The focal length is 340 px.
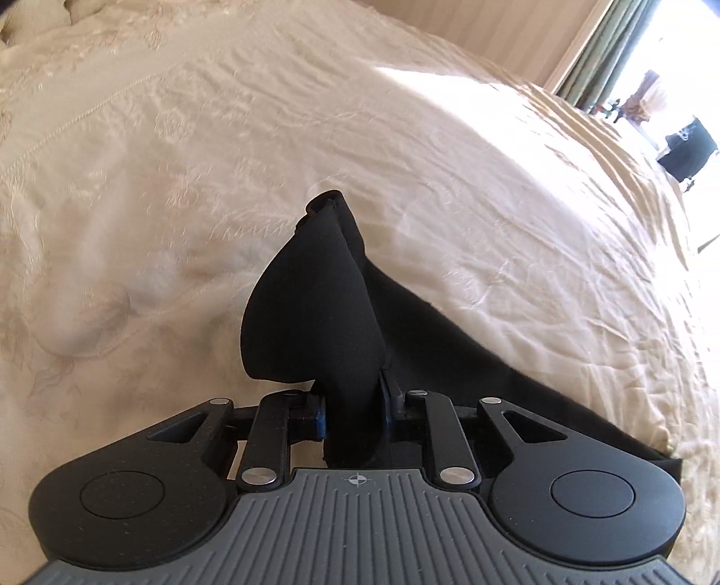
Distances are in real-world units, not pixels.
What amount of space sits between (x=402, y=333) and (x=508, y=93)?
0.885 m

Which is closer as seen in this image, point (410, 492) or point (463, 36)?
point (410, 492)

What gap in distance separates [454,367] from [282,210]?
184 millimetres

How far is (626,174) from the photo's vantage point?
719 mm

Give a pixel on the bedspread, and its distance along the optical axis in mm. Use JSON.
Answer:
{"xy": [180, 180], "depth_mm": 244}

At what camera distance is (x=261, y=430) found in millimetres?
78

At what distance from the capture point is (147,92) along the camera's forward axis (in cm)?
26.4

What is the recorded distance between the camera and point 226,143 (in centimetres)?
28.7

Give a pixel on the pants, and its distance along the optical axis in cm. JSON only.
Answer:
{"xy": [315, 306], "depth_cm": 12.0}

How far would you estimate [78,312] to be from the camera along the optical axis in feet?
0.547

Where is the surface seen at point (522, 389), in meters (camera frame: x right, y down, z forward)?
(0.132, 0.072, 0.240)

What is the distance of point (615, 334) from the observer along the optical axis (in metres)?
0.329

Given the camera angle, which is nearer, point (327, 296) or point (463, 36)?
point (327, 296)

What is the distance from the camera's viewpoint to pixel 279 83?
1.243 feet

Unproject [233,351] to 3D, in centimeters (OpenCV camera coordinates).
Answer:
(-7.8, 3.2, 19.6)

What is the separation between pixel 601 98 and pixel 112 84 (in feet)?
8.016

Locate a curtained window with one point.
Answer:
(630,67)

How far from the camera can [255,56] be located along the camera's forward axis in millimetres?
385

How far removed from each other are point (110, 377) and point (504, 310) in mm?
317

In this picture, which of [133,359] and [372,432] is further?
[133,359]
